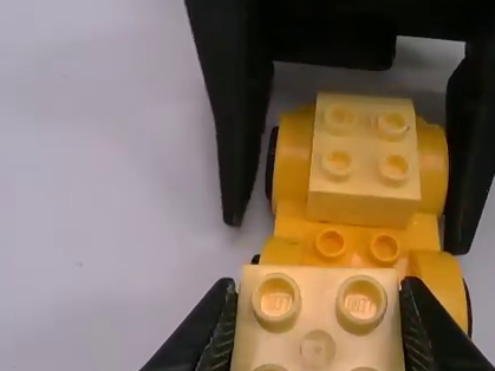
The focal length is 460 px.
The gap from the gripper tips to the pale yellow studded block at (318, 352) is around 0.011 m.
